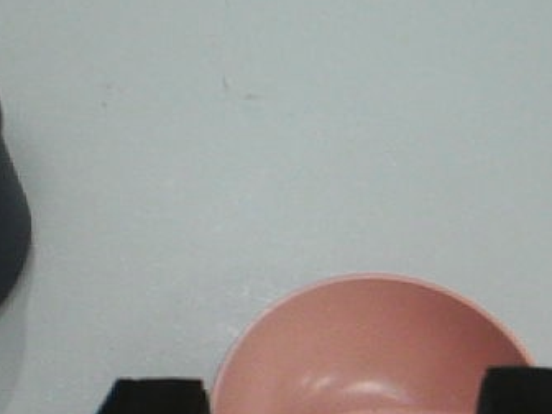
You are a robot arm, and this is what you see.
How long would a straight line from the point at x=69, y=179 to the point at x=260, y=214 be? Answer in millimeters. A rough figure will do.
112
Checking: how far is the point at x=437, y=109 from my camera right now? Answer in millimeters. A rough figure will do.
504
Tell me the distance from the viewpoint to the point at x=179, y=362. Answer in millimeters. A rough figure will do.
390
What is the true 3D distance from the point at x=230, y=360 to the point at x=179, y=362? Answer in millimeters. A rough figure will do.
71
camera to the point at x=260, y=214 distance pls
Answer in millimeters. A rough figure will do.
450
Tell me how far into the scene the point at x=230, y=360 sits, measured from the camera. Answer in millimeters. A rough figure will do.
326
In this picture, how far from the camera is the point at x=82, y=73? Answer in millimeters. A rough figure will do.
533
